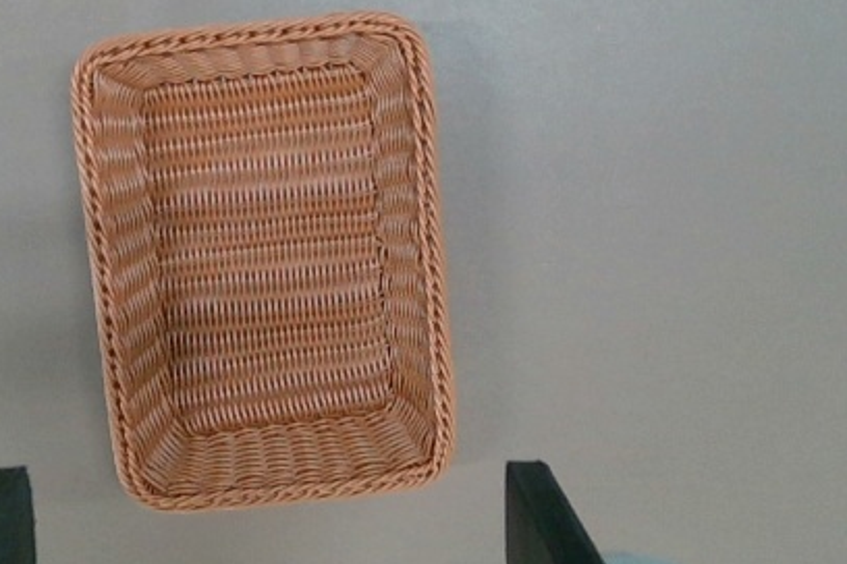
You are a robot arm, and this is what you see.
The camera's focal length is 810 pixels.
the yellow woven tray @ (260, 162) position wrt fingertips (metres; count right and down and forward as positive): [-0.03, -0.03, 0.45]
